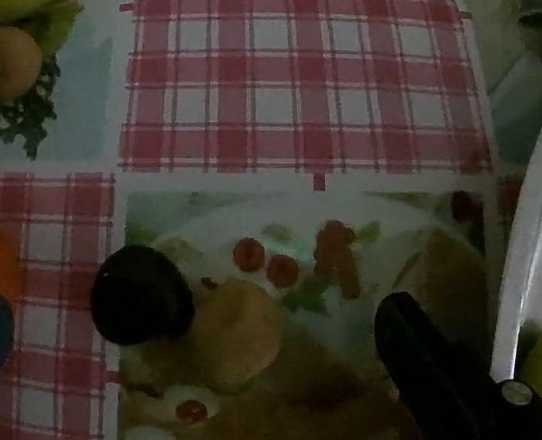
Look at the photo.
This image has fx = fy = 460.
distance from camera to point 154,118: 13.8 centimetres
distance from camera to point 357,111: 14.3 centimetres
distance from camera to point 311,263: 13.4 centimetres
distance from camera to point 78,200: 13.2 centimetres
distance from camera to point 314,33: 14.7 centimetres
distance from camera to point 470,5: 15.5 centimetres
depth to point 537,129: 14.8 centimetres
